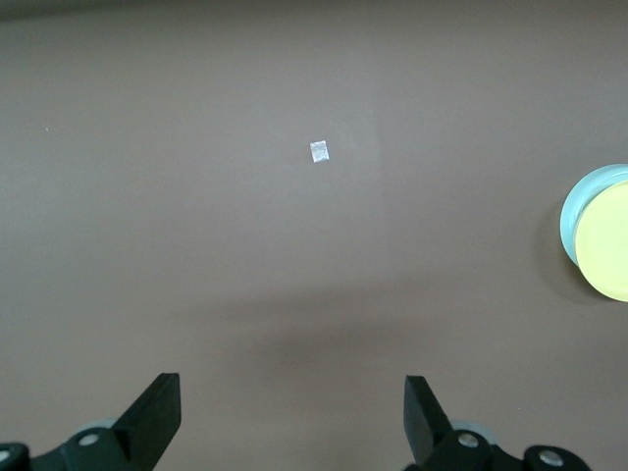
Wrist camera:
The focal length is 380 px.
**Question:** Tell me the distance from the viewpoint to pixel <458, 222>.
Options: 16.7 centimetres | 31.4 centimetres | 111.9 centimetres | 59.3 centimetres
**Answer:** 59.3 centimetres

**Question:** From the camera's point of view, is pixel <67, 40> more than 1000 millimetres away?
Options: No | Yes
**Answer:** No

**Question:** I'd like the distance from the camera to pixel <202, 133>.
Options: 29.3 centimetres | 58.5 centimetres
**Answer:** 58.5 centimetres

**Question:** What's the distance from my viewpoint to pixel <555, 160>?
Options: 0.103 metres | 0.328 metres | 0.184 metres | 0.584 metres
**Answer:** 0.584 metres

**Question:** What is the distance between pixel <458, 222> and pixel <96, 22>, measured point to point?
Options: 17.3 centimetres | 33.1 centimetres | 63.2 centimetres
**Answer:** 63.2 centimetres

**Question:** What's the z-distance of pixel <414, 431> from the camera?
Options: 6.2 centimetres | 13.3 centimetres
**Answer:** 13.3 centimetres

